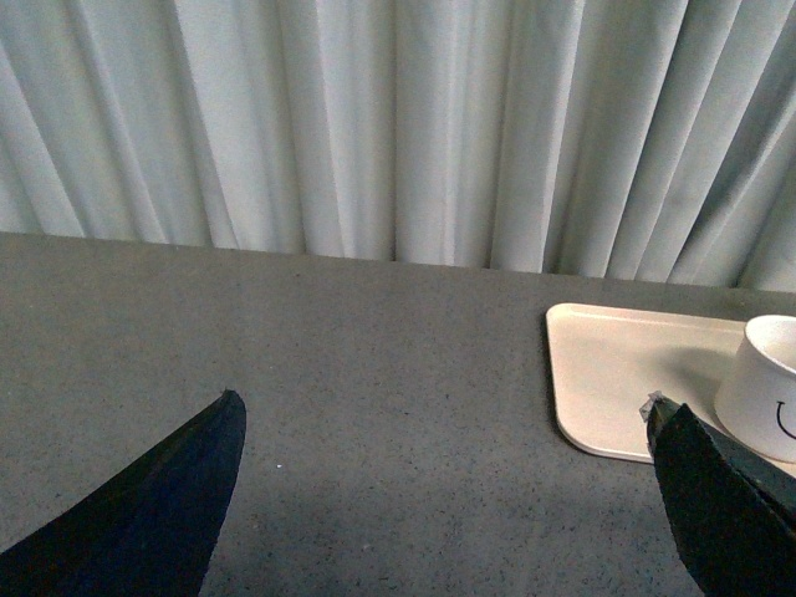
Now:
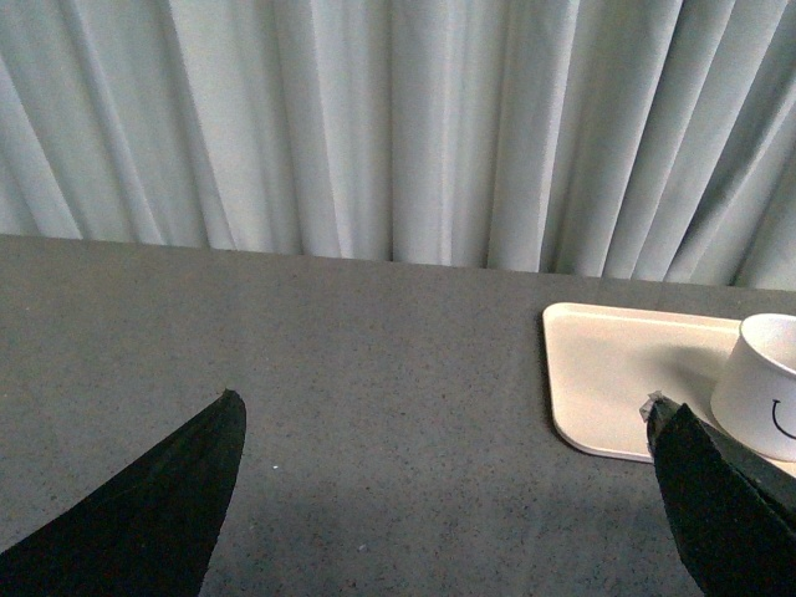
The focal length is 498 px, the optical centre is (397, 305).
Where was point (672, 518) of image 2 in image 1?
on the gripper
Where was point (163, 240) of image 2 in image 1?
[166, 239]
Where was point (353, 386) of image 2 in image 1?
[357, 385]
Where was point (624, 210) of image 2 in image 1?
[628, 211]
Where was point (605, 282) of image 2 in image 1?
[608, 283]
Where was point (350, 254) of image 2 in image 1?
[353, 253]
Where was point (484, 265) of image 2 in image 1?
[487, 265]
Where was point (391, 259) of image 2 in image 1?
[394, 259]
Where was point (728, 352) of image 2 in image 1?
[732, 353]
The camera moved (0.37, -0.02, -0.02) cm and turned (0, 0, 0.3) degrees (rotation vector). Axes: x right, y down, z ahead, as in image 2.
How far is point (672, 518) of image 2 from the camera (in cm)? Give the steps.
In image 1: it moves with the camera, so can't triangulate
Depth: about 9.0 cm
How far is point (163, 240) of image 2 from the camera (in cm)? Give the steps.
In image 1: (166, 239)
Lens distortion: small
With the camera's turn undone = (166, 239) rotated by (0, 0, -0.3) degrees = (166, 240)
Parallax in x = 166 - 163 = 3 px, too small to triangulate
Depth: about 72.1 cm
